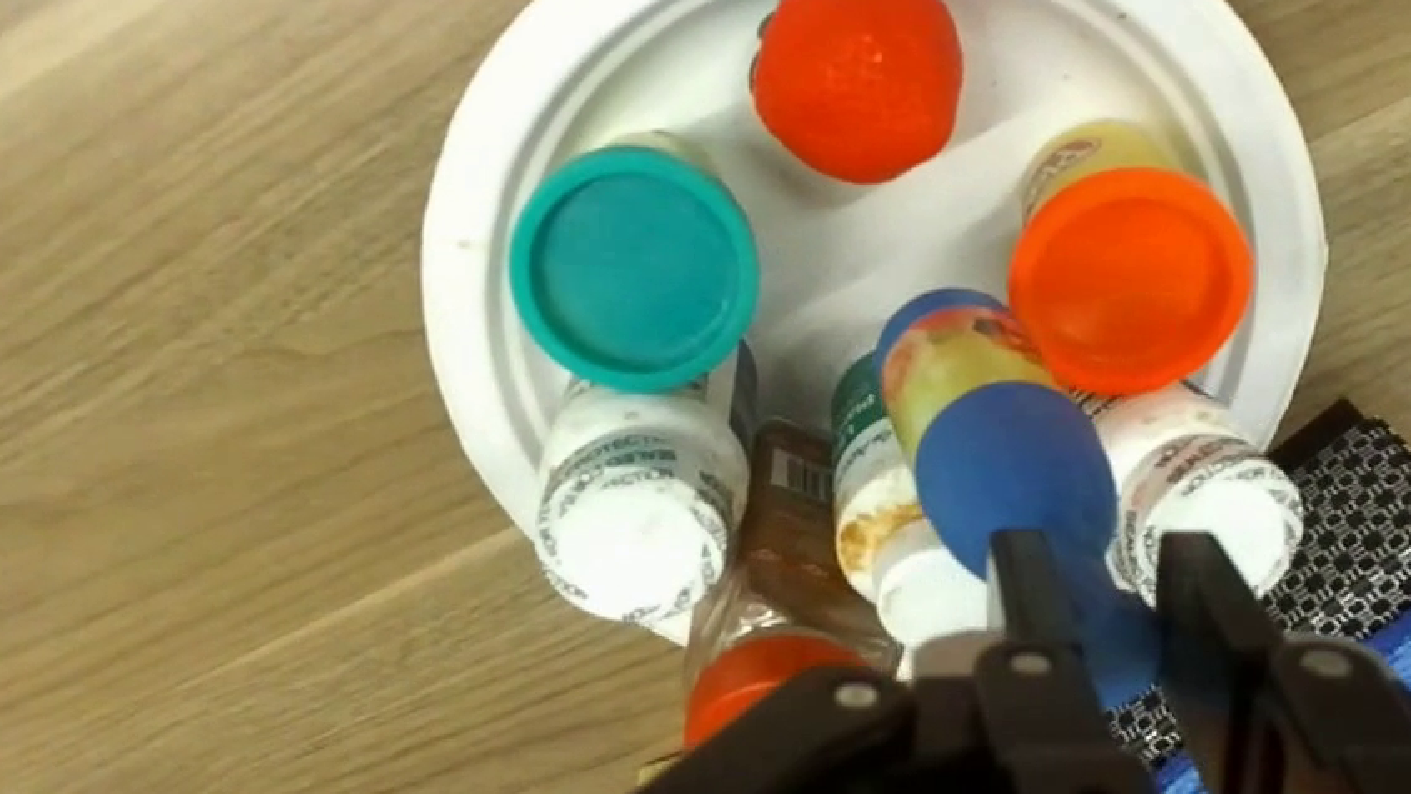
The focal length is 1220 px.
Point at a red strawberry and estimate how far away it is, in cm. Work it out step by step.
Pixel: (859, 72)
Edges: (766, 126), (953, 19)
Size in pixels = √((953 − 766)² + (126 − 19)²) = 215 px
Actual size ≈ 4.5 cm
Distance = focal length × actual size ÷ size in pixels = 1220 × 4.5 ÷ 215 = 25.5 cm
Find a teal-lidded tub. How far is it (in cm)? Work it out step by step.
Pixel: (631, 266)
Edges: (535, 191), (731, 347)
Size in pixels = √((731 − 535)² + (347 − 191)²) = 251 px
Actual size ≈ 5.0 cm
Distance = focal length × actual size ÷ size in pixels = 1220 × 5.0 ÷ 251 = 24.3 cm
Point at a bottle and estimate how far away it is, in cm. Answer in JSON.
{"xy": [1006, 457], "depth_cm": 19.3}
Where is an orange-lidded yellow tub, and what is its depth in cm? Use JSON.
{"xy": [1129, 279], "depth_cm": 26.2}
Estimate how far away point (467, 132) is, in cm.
27.1
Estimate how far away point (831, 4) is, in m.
0.248
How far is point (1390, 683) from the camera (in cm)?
12.5
